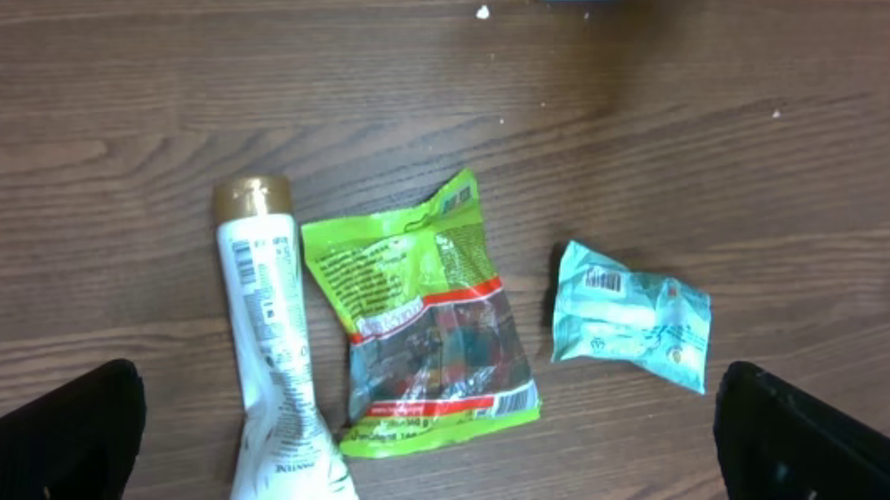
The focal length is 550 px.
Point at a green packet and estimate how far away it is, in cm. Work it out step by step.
Location: (444, 390)
Edges: (379, 214), (446, 444)
Apparent size = √((446 - 379)² + (444 - 214)²) = 240 px
Physical size ≈ 15.5 cm
Distance = focal length · physical size / apparent size = 550 · 15.5 / 240 = 35.5 cm
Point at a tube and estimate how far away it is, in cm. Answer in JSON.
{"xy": [291, 465], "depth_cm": 29.9}
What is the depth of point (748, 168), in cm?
45.2
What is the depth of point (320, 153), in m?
0.384
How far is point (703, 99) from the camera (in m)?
0.455
